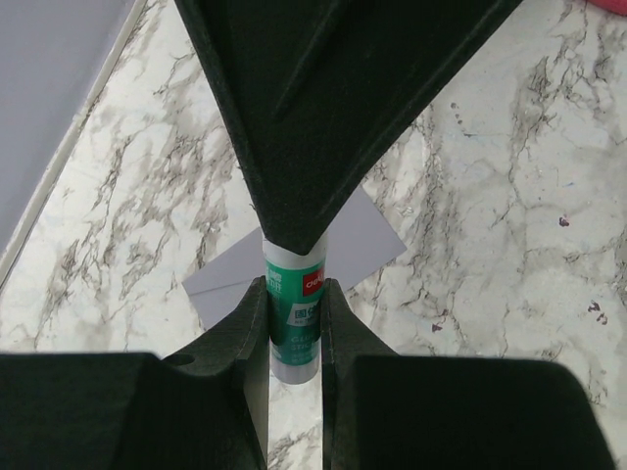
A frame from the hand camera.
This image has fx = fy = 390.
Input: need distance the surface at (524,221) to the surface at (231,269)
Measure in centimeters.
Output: It's about 29.8 cm.
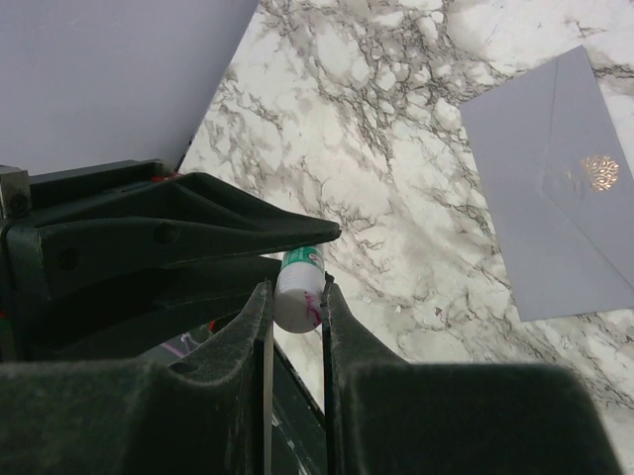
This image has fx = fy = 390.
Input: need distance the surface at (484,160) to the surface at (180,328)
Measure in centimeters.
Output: It's about 32.9 cm.
